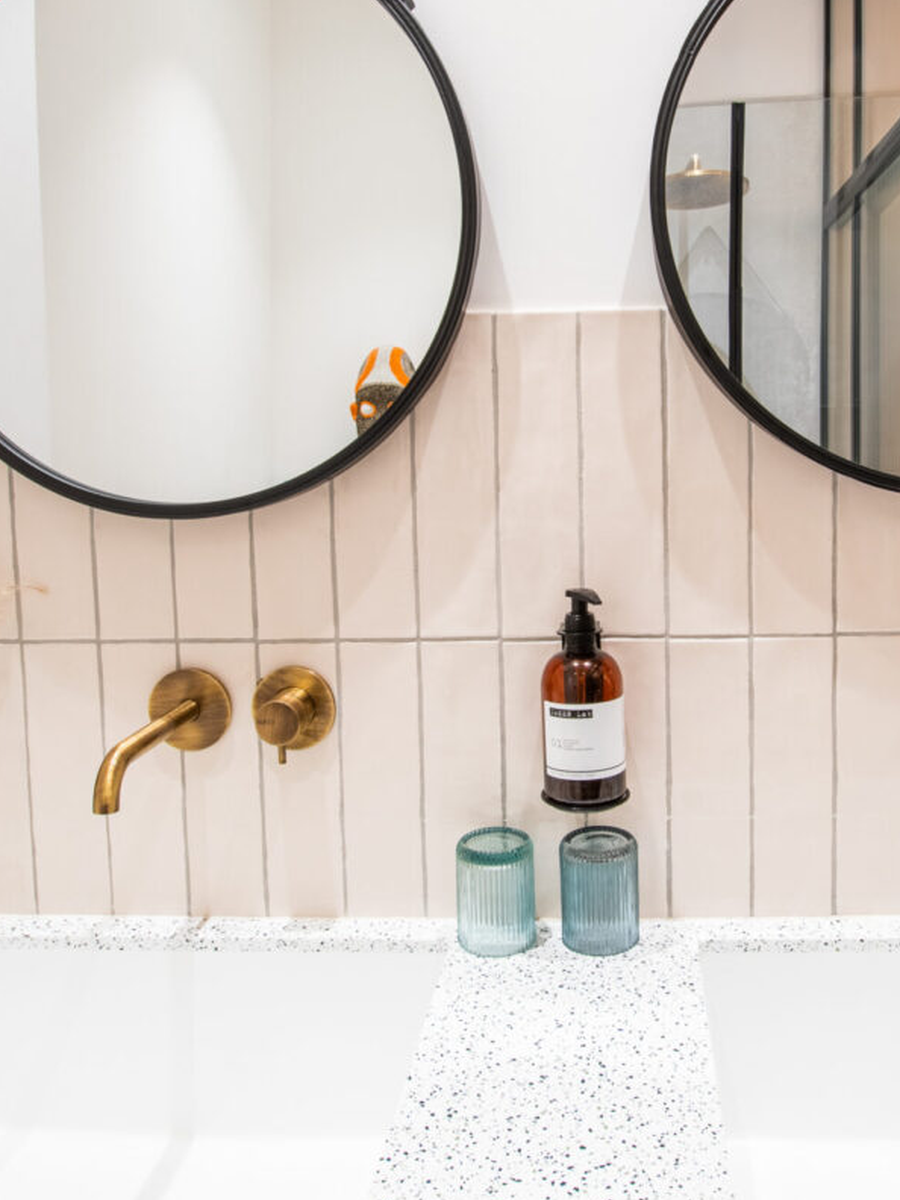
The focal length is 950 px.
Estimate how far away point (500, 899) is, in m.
0.90
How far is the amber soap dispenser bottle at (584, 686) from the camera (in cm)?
88.2
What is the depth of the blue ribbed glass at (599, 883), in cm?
89.5
